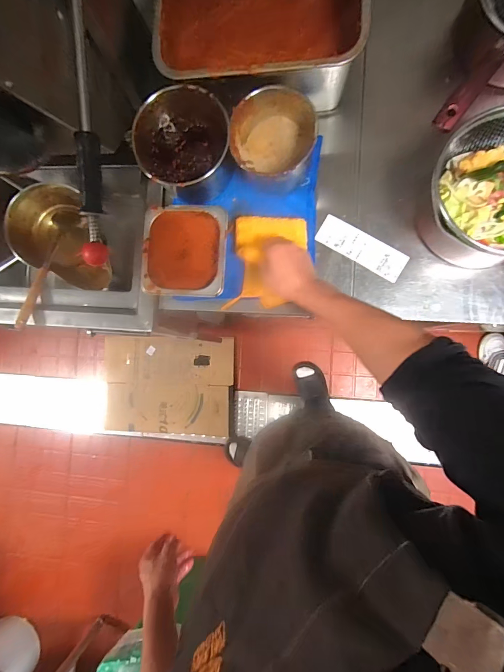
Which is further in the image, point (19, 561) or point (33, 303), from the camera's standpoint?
point (19, 561)

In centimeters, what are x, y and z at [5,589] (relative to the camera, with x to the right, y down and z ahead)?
(-119.8, 123.0, 162.2)

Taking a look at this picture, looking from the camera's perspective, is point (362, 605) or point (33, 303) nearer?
point (362, 605)

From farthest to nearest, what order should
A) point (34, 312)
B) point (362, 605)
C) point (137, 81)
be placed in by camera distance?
point (34, 312) > point (137, 81) > point (362, 605)

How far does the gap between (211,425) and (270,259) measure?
1.097m

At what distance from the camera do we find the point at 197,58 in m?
0.607

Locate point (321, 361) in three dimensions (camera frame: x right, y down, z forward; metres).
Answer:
(0.299, 0.111, 1.423)

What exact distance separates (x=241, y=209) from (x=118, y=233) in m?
0.380

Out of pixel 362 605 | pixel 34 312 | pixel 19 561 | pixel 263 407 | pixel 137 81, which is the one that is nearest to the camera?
pixel 362 605

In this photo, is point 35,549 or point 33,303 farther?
point 35,549

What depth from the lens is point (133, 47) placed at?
1.878ft

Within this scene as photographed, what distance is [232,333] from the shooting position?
1.482 m

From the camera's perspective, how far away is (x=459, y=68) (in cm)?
56.9

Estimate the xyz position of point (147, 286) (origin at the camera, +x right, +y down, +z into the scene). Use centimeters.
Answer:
(-20.3, -9.7, 64.6)

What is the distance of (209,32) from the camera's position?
60.0 cm

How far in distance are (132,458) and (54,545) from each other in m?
0.618

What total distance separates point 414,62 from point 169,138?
1.601 feet

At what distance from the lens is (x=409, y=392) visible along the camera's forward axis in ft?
1.239

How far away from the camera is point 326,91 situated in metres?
0.614

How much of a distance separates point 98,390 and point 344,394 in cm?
114.8

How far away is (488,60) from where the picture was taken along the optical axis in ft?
1.725

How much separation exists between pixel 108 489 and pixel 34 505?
399 mm

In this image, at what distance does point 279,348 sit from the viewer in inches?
57.72
